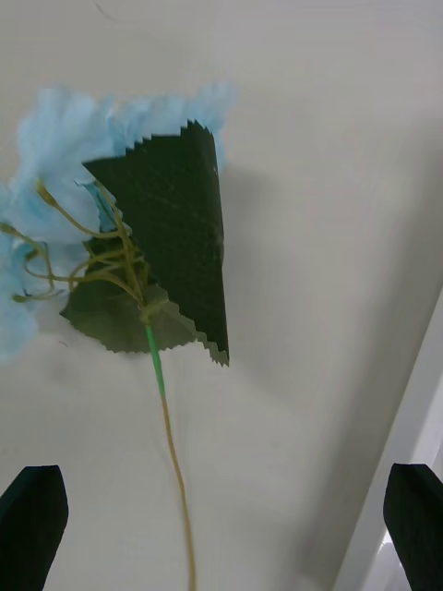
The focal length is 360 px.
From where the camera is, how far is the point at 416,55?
0.640 feet

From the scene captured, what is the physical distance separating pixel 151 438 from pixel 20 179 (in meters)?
0.168

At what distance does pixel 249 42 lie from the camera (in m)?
0.201

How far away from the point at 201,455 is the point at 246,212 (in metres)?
0.154

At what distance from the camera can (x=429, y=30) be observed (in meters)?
0.193

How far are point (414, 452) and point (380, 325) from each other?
7.0cm

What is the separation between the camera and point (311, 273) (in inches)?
8.37

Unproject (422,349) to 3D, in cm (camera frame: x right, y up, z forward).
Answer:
(11.2, -2.9, 19.7)

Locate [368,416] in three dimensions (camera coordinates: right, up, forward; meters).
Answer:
(0.092, -0.073, 0.219)

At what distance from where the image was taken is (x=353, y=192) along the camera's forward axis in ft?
0.675

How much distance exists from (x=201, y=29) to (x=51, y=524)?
0.239 metres

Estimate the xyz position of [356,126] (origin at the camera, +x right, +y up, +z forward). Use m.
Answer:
(0.078, 0.095, 0.202)

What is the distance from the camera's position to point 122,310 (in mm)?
222

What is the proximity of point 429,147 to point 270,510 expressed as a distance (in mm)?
238

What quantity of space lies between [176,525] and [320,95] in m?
0.280

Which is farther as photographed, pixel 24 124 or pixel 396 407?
pixel 396 407

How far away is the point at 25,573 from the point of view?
0.078 metres

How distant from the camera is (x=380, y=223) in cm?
20.6

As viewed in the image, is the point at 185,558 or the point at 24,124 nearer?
the point at 24,124

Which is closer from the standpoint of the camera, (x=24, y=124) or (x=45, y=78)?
(x=24, y=124)

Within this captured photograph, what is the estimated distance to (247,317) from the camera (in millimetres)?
219
